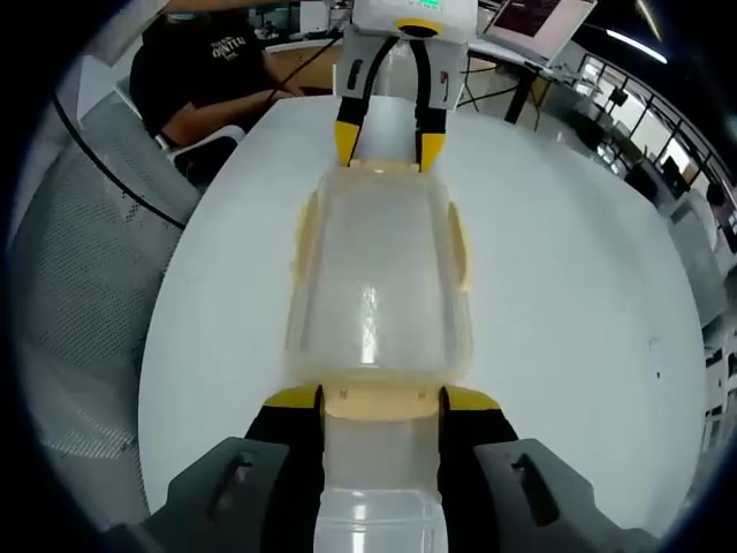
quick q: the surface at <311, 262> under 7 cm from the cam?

No.

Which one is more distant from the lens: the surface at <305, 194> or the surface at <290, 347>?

surface at <305, 194>

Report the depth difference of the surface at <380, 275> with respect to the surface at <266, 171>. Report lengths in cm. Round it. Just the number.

-8

